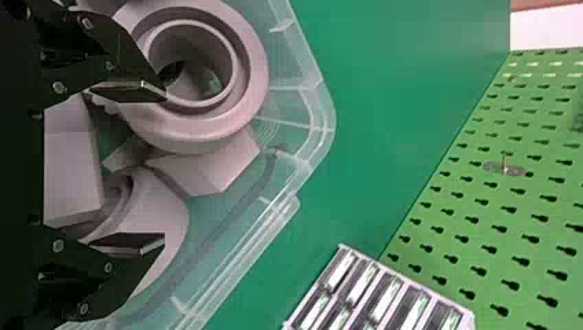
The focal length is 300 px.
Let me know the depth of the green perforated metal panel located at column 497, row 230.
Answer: Roughly 58.6 cm from the viewpoint.
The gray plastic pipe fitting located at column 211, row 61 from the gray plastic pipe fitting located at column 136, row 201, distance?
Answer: About 11.4 cm, straight-line.
